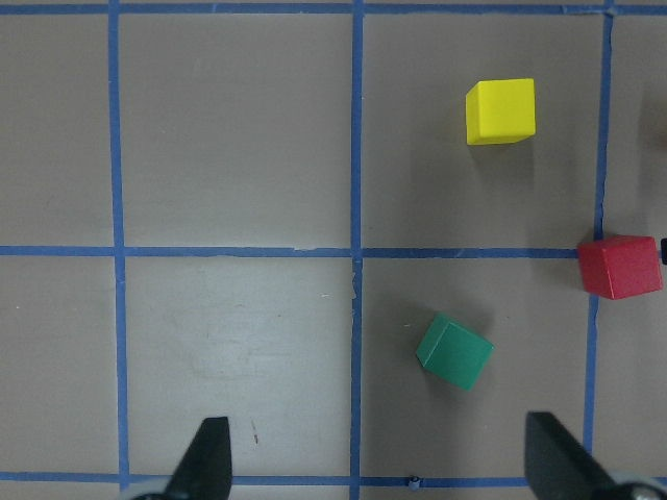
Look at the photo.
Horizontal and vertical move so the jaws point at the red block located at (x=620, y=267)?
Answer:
Right 24.2 cm; up 1.2 cm.
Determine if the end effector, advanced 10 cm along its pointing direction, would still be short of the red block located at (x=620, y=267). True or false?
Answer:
True.
